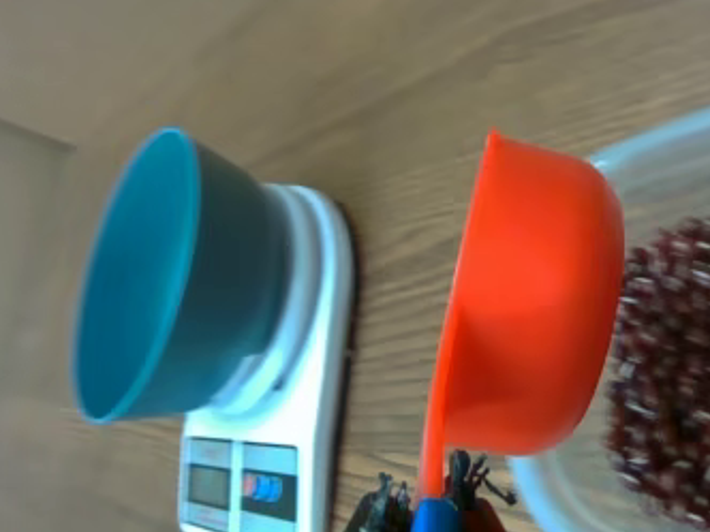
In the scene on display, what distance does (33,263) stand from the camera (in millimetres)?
1127

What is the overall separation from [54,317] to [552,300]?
935 mm

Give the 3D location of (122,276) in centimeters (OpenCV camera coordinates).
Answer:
(-14.9, 0.7, 47.8)

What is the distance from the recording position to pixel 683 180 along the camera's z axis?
7.13 inches

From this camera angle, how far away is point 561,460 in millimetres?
189

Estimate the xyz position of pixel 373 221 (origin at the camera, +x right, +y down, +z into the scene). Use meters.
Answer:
(0.012, -0.026, 0.409)

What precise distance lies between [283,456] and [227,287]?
0.327ft

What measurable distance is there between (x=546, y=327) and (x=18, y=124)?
1117 millimetres

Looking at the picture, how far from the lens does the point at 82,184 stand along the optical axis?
1014mm

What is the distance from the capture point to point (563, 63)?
1.037ft

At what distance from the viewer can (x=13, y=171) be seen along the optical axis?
1139mm

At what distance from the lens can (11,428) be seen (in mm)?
966

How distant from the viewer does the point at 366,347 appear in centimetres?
38.2

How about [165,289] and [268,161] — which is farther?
[268,161]

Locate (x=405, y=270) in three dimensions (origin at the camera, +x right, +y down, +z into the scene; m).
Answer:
(0.028, 0.002, 0.372)

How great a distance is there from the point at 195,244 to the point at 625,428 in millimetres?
216

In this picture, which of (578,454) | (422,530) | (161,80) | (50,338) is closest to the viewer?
(422,530)

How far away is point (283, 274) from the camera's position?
385 mm

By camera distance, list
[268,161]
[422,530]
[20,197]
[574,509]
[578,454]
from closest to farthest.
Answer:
[422,530] → [574,509] → [578,454] → [268,161] → [20,197]

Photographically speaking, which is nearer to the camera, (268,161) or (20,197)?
(268,161)

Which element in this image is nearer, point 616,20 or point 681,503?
point 681,503

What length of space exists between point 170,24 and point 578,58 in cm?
52.1

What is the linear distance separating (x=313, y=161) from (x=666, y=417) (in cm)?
34.1
